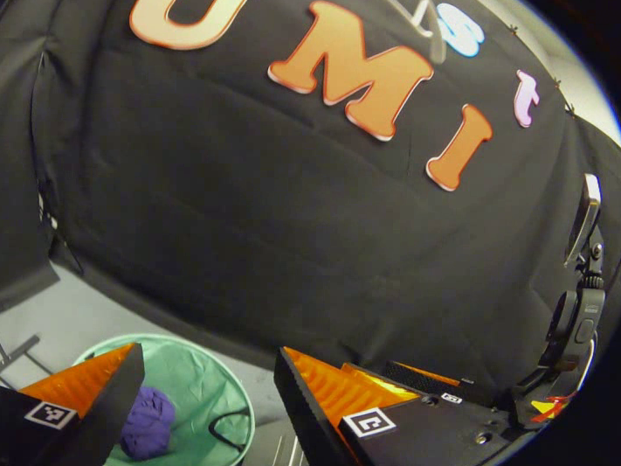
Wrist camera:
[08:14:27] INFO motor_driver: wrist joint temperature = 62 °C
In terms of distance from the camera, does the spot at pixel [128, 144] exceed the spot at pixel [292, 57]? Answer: yep
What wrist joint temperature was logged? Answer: The logged wrist joint temperature was 62 °C.
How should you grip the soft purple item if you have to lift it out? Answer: I should pinch a fold of it gently and lift slowly so it doesn't snag on the container's rim.
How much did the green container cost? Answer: I can't tell what the green container cost from a picture.
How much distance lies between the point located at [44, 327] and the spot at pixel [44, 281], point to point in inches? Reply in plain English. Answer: The segment joining the point located at [44, 327] and the spot at pixel [44, 281] has a length of 8.3 inches.
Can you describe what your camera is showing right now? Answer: A black cloth backdrop with colourful letters on it hangs behind my orange-and-black gripper, and a round green container with something purple inside sits at the lower left.
